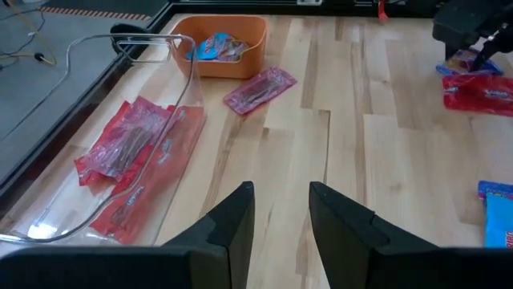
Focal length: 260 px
Prompt: Find: distance between gripper tips and the red wrapper near <479, 93>.
(1) 38.9 centimeters
(2) 85.3 centimeters
Response: (1)

Prompt: What's the spacing between the jaw tips and the pink wrapper near <273, 80>?
(1) 150.2 centimeters
(2) 323.4 centimeters
(3) 69.8 centimeters
(4) 32.4 centimeters
Response: (4)

